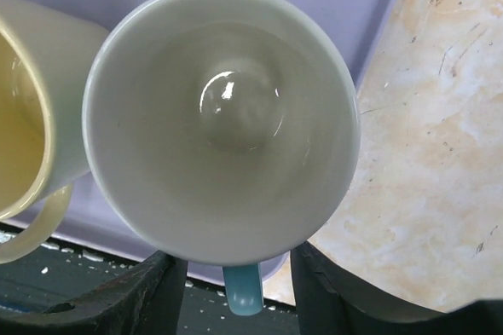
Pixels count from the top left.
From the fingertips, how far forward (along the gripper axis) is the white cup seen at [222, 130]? Approximately 64 mm.
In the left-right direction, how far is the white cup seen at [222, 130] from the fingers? Left: 10 mm.
